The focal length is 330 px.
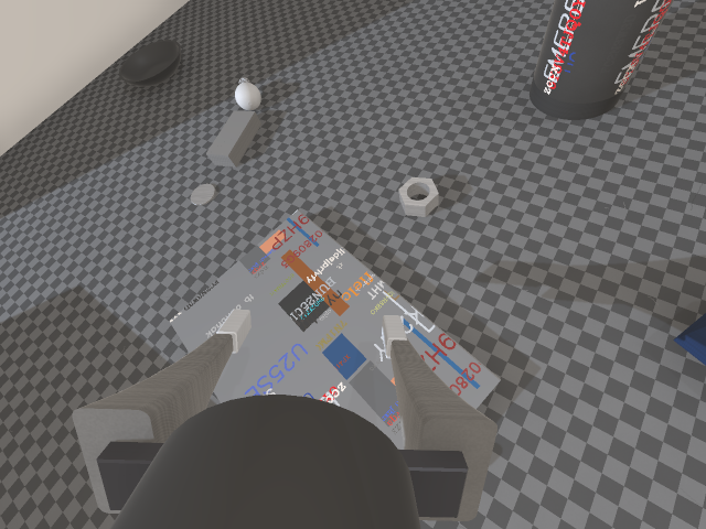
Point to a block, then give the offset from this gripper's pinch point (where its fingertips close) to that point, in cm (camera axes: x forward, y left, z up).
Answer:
(234, 139), offset (15.0, 9.5, 14.7)

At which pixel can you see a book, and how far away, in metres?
(321,328), 0.210 metres

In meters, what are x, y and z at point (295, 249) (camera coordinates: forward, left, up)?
(0.243, 0.043, 0.011)

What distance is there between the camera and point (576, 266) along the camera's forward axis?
208 millimetres

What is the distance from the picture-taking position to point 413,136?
0.949 feet

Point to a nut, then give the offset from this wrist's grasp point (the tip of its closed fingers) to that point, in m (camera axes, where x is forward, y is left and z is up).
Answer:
[415,190], offset (0.091, -0.066, 0.086)

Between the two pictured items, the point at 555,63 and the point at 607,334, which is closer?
the point at 607,334

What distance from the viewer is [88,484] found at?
0.208 meters

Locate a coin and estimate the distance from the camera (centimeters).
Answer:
(203, 194), 30.7 centimeters

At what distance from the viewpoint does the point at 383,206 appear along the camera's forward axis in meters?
0.261

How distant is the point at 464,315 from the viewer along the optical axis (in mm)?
208

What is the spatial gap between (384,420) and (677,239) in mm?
209

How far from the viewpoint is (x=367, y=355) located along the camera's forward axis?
0.197 meters

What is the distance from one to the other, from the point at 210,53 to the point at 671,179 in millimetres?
502

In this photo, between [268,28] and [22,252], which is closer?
[22,252]

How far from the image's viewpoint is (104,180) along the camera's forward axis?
353 mm

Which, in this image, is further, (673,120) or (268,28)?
(268,28)

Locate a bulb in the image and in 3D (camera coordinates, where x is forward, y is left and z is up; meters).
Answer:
(247, 95), at (0.334, 0.106, 0.171)

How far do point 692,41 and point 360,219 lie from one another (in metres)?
0.313

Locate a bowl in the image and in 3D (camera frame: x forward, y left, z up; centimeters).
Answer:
(151,64), at (44.1, 26.8, 26.7)

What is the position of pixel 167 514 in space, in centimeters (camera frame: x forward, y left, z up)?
(4.9, 2.8, -3.7)

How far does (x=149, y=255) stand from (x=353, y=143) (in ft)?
0.673

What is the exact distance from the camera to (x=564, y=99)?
0.251 m
